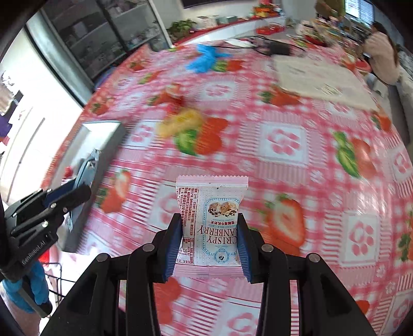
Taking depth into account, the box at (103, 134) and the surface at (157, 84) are 197 mm apart.
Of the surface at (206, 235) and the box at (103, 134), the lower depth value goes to the surface at (206, 235).
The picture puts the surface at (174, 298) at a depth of 146 mm.
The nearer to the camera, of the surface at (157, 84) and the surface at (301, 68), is the surface at (301, 68).
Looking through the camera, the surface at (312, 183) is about 168 mm away.
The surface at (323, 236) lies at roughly 138 mm from the camera.
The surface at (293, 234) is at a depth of 150 mm.
